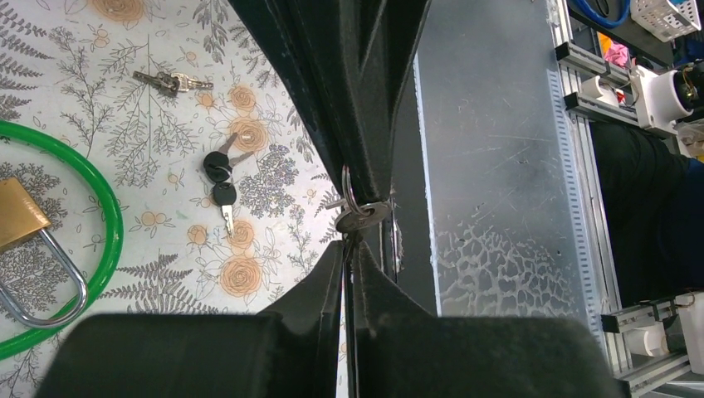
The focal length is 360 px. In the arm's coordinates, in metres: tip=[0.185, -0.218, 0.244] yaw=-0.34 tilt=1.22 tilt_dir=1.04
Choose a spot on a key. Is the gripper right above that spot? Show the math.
Key: pixel (363, 217)
Going straight down, the gripper lands at: (240, 283)
Error right in the image ≈ -0.012 m, ignoring height (the point only appears right of the landing spot because of the viewpoint)
Error up in the image ≈ 0.003 m
Image right, in the arm's axes = (cos(yaw), sin(yaw)) = (cos(-0.34), sin(-0.34)) = (0.943, -0.333)
Image up, in the arm's axes = (-sin(yaw), cos(yaw)) = (0.333, 0.943)
Move = error right * image right + error up * image up = -0.012 * (0.943, -0.333) + 0.003 * (0.333, 0.943) = (-0.010, 0.007) m
New position = tip + move = (0.185, -0.218) + (-0.010, 0.007) = (0.175, -0.211) m
Length of the move = sqrt((-0.010)^2 + 0.007^2) = 0.012 m
Lined up (within 0.02 m)? 0.012 < 0.02, so yes
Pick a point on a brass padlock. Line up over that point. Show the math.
Brass padlock: pixel (18, 217)
Going straight down, the gripper lands at: (240, 283)
Error right in the image ≈ -0.170 m
Error up in the image ≈ 0.040 m
Image right, in the arm's axes = (cos(yaw), sin(yaw)) = (cos(-0.34), sin(-0.34)) = (0.943, -0.333)
Image up, in the arm's axes = (-sin(yaw), cos(yaw)) = (0.333, 0.943)
Move = error right * image right + error up * image up = -0.170 * (0.943, -0.333) + 0.040 * (0.333, 0.943) = (-0.147, 0.094) m
New position = tip + move = (0.185, -0.218) + (-0.147, 0.094) = (0.038, -0.124) m
Length of the move = sqrt((-0.147)^2 + 0.094^2) = 0.174 m
Lined up before the move (within 0.02 m)? 0.174 >= 0.02, so no
